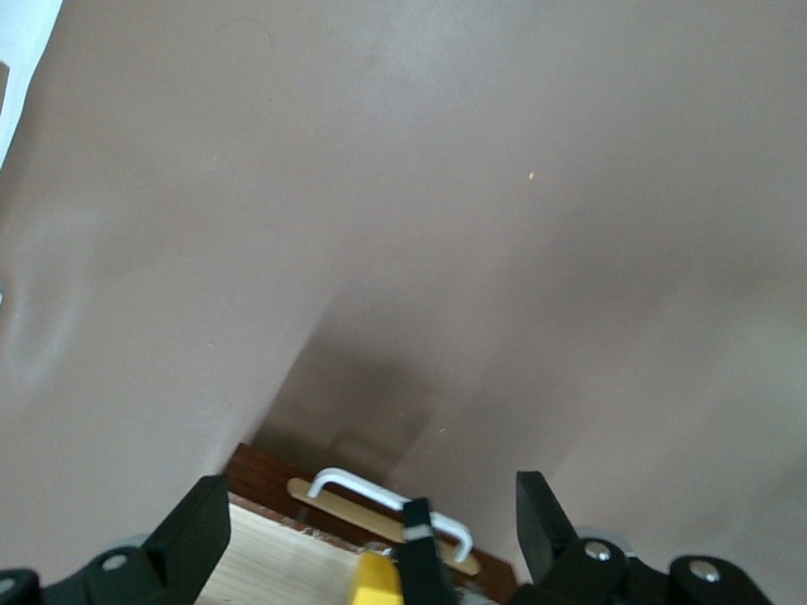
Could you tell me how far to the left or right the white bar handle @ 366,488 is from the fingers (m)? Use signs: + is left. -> 0.024
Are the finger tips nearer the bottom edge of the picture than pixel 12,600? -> no
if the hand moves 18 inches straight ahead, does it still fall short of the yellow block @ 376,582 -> no
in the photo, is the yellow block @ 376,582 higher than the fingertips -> no
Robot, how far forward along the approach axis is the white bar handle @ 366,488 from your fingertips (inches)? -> 10.9
